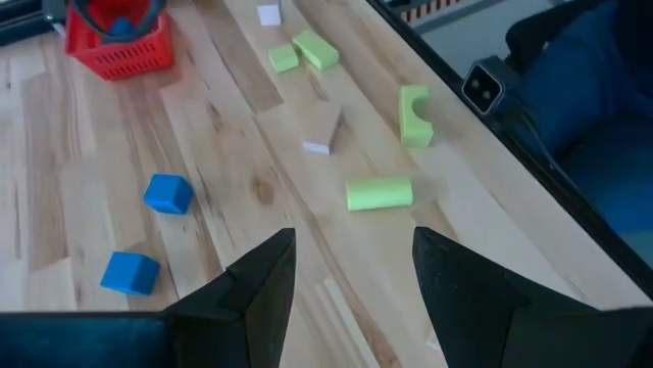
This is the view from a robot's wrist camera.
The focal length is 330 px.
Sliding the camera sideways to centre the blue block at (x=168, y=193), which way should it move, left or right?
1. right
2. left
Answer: 2
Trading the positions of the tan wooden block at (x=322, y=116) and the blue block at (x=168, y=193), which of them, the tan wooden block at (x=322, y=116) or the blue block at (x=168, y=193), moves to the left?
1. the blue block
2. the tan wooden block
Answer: 2
